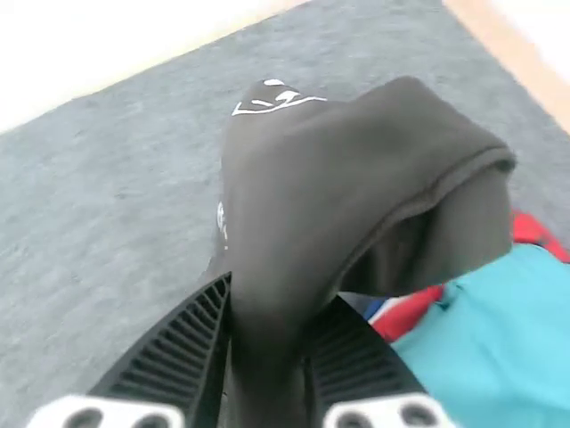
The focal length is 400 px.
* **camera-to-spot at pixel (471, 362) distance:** 25.3 centimeters
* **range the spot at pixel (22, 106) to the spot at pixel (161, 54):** 14.2 centimeters
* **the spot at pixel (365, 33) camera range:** 41.8 centimeters
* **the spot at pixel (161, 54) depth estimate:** 40.8 centimeters
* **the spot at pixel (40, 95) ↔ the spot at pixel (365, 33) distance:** 33.0 centimeters
